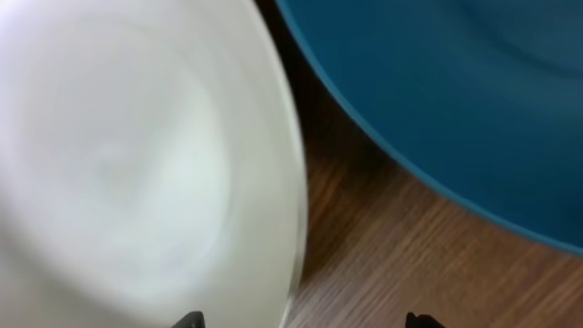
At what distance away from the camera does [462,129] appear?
0.110 metres

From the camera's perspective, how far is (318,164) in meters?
0.151

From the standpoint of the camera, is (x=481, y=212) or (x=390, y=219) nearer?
(x=481, y=212)

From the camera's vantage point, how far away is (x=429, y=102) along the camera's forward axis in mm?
112

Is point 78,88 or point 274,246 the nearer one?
point 274,246

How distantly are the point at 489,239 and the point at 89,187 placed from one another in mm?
166

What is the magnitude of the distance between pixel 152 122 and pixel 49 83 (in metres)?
0.051

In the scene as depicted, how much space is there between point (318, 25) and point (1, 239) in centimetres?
18.1

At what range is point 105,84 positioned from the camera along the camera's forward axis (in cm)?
17.3

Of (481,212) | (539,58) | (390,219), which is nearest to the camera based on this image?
(481,212)

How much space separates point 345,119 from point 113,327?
0.141 m

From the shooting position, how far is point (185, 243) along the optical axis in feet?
0.569

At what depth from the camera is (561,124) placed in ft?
0.388

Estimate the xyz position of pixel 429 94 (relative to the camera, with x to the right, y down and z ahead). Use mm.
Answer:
(39, -20, 114)

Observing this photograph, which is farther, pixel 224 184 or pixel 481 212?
pixel 224 184

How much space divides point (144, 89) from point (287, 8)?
3.63 inches

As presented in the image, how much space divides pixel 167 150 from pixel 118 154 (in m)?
0.024

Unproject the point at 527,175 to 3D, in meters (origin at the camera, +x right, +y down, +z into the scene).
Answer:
(0.063, 0.003, 0.104)

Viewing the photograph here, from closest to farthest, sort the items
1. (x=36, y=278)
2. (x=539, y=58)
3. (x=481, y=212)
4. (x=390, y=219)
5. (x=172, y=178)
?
(x=481, y=212)
(x=539, y=58)
(x=390, y=219)
(x=172, y=178)
(x=36, y=278)

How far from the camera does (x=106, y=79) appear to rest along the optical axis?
17.2 centimetres

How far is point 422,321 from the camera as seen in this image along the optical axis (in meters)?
0.083

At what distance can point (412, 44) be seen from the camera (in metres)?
0.121

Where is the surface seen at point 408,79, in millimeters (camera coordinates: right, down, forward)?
(33, -24, 113)
